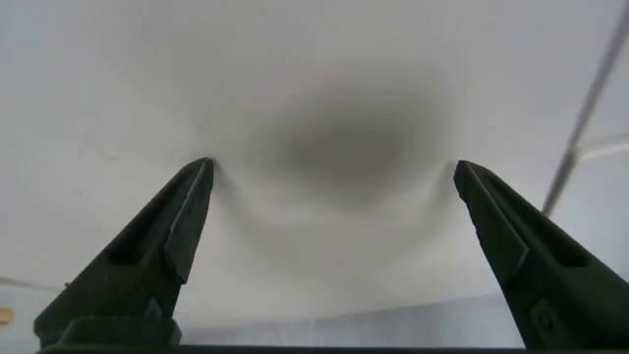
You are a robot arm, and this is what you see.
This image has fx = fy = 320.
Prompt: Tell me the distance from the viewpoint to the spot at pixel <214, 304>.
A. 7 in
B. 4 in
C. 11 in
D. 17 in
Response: C. 11 in

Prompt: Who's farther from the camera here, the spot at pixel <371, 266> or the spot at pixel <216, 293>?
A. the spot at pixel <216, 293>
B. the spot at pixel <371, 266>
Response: A. the spot at pixel <216, 293>

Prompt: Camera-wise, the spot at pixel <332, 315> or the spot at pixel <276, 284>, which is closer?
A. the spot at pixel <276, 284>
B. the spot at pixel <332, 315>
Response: A. the spot at pixel <276, 284>

